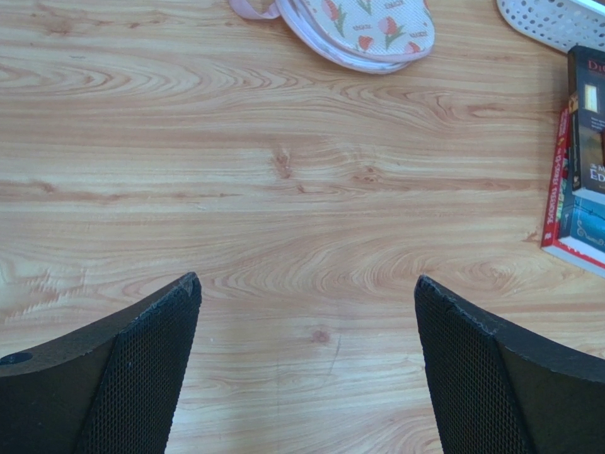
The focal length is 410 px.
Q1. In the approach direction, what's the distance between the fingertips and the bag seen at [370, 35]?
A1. It's 36.9 centimetres.

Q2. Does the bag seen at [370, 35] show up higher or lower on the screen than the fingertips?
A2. The bag seen at [370, 35] is higher in the photo.

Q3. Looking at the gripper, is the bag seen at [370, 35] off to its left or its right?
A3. Pretty sure it's right.

